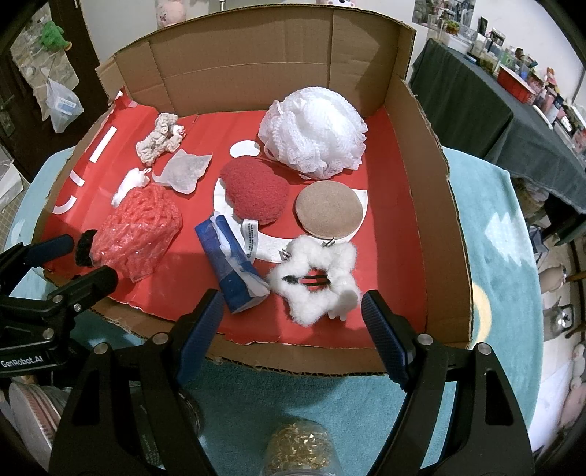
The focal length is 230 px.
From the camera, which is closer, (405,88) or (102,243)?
(102,243)

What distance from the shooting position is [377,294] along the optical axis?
99mm

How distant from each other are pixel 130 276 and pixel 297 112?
178mm

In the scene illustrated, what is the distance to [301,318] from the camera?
0.435 ft

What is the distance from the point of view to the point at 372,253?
16.5cm

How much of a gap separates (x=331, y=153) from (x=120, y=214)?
0.161m

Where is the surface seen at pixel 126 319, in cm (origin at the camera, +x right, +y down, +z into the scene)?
(-10.9, 5.6, 11.2)

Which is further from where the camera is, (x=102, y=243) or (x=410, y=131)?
(x=410, y=131)

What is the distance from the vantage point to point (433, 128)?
2.332 feet

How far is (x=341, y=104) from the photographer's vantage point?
0.505 feet

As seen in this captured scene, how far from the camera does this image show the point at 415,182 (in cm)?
14.9

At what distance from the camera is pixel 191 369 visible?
0.213ft

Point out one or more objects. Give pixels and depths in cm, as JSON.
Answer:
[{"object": "cardboard tray", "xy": [432, 205], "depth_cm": 12.2}]

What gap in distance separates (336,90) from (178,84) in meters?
0.195

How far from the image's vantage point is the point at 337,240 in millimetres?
169

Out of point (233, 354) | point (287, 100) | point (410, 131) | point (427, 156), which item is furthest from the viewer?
point (287, 100)

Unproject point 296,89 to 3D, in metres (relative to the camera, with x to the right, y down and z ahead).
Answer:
(0.006, -0.165, 0.221)
